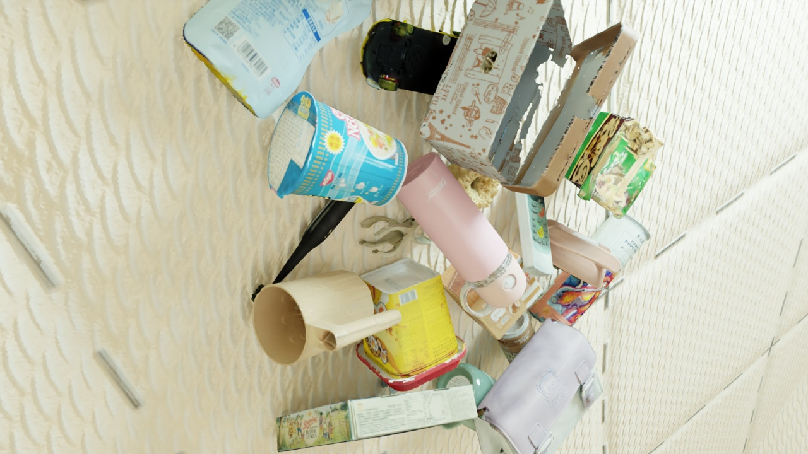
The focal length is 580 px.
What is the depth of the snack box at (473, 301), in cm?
78.5
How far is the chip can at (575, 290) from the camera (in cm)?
91.6
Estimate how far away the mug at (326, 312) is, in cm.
60.7
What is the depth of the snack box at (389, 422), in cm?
70.6
